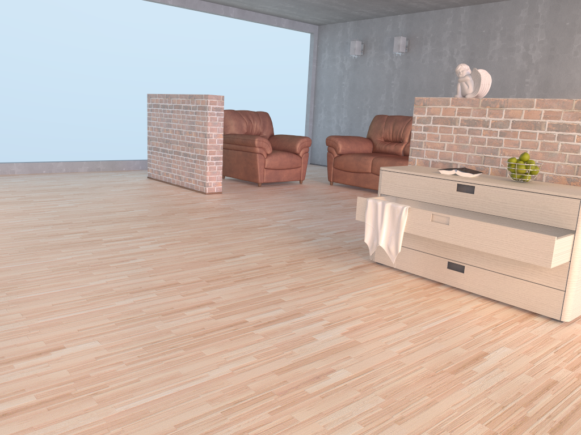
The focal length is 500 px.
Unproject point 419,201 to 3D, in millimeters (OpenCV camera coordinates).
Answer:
(741, -93, 2889)

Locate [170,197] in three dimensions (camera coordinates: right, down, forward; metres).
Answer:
(-1.23, -0.21, 5.17)

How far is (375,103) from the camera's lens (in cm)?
817

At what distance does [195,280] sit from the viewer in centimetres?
271

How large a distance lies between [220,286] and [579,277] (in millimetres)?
1725

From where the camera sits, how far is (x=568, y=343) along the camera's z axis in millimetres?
2156

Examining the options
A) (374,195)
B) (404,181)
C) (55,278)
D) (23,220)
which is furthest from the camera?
(374,195)

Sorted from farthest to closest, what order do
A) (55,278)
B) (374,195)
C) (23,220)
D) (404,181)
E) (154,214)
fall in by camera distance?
(374,195), (154,214), (23,220), (404,181), (55,278)

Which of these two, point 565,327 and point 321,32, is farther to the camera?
point 321,32

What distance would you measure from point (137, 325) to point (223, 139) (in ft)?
15.2

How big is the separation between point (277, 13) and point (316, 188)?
3424 millimetres

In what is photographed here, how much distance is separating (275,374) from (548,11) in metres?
6.16

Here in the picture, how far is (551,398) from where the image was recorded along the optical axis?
5.61ft

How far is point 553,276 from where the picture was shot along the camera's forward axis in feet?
7.75

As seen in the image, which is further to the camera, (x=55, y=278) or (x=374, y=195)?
(x=374, y=195)

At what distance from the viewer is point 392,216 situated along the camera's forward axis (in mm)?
2763

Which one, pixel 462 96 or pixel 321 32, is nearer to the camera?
pixel 462 96

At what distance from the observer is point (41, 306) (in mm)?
2248

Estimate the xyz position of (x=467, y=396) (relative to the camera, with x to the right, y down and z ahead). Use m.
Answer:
(0.60, 0.60, 1.70)

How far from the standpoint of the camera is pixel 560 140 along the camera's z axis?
2708mm

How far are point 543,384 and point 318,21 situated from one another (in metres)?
7.85

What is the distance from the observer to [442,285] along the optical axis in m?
2.84

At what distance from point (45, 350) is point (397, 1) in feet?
21.2
